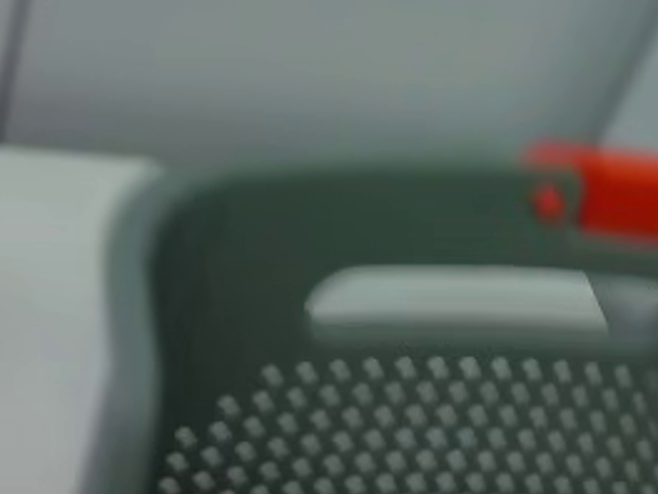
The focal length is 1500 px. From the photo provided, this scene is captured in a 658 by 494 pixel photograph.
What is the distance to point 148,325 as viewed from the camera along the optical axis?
30.4cm

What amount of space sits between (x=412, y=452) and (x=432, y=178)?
0.108 m

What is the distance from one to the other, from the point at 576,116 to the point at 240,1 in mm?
177

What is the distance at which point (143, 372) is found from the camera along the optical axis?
296mm

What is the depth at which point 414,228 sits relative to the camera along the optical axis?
385mm

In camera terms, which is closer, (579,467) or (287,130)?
(579,467)

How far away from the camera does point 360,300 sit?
2.001ft

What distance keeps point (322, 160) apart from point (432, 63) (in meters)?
0.305

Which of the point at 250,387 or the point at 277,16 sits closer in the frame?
the point at 250,387

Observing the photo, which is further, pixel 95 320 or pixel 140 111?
pixel 140 111

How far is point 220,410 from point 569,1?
1.014ft

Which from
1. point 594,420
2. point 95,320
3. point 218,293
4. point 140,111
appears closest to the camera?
point 218,293

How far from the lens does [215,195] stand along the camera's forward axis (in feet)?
1.133

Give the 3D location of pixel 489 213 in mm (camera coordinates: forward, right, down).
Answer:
(390, 42, -9)

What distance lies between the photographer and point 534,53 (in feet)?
2.179

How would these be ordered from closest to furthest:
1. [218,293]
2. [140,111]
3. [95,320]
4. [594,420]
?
[218,293]
[594,420]
[95,320]
[140,111]

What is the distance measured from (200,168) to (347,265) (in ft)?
0.189

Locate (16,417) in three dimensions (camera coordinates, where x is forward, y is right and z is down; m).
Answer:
(0.520, -0.105, 0.057)

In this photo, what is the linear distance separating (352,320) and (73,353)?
0.167 m

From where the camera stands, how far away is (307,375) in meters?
0.414

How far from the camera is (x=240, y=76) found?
643 millimetres

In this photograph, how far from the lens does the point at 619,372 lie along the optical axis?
0.445m

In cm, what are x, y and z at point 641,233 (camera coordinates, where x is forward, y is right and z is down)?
(40.6, 8.5, -0.4)
